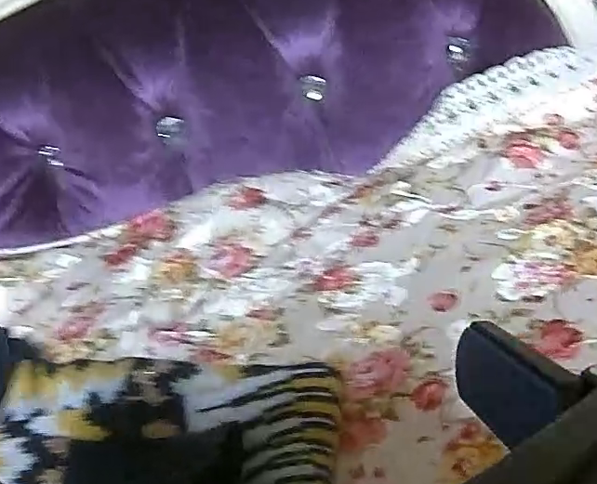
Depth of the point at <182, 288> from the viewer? 35.4 cm
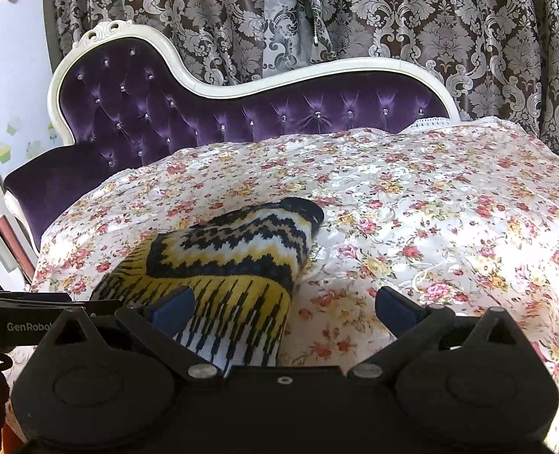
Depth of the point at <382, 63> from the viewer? 61.5 cm
